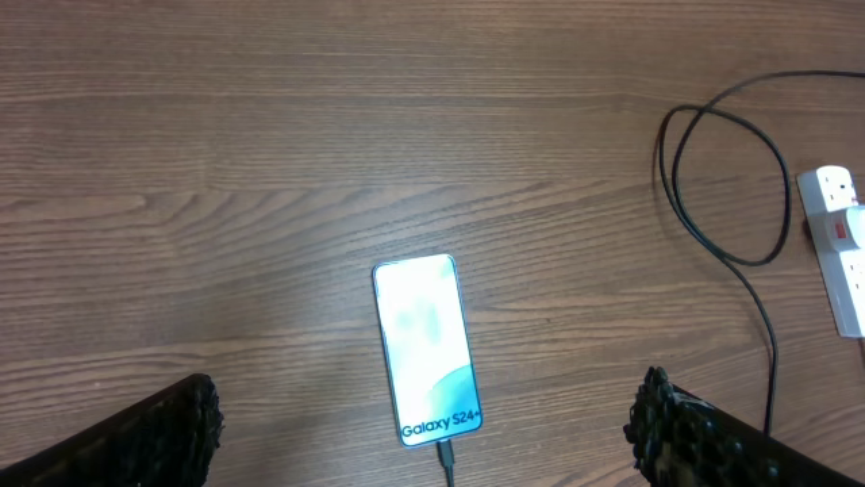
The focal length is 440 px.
Along the approach direction, how far is the phone past the fingertips?
A: 12.7 centimeters B: 25.0 centimeters
B
how far sideways is the phone from the tool tip
left: 1.0 centimeters
